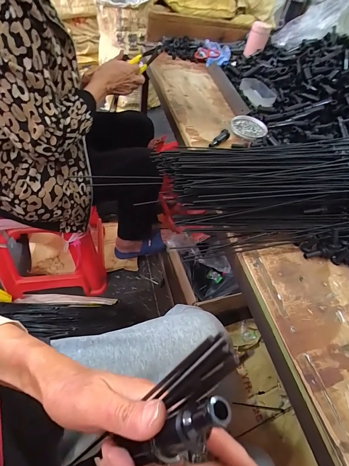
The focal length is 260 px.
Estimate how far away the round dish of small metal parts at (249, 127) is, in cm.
67.0
